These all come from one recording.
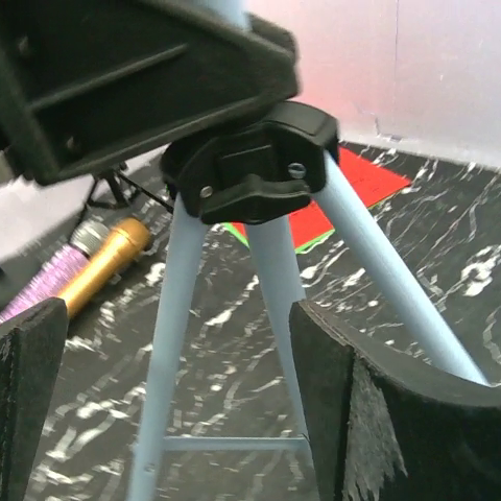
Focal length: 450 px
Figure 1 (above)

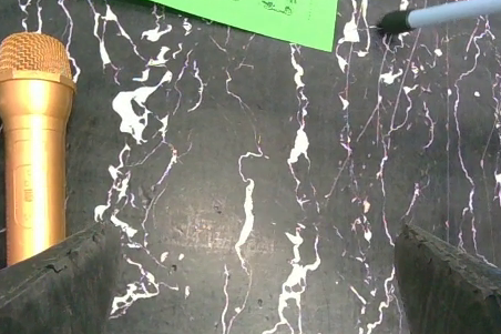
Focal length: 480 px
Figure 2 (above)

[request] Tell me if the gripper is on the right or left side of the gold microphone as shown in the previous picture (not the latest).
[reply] right
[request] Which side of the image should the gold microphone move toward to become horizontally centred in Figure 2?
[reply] right
